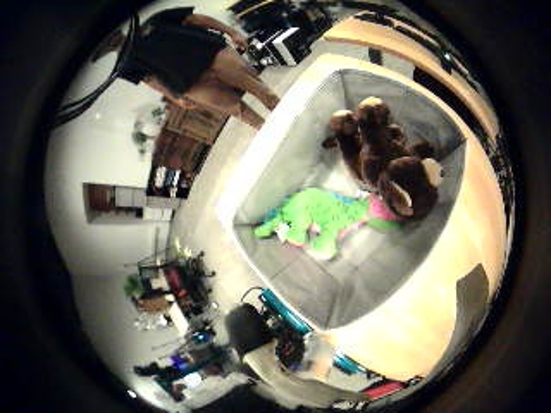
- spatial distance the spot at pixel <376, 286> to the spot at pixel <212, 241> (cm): 202
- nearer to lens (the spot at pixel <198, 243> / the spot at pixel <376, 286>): spot at pixel <376, 286>
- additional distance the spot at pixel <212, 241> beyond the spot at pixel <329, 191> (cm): 150
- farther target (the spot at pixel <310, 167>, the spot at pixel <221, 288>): spot at pixel <221, 288>
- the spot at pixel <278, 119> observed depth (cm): 21
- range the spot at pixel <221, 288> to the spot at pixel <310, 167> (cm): 214
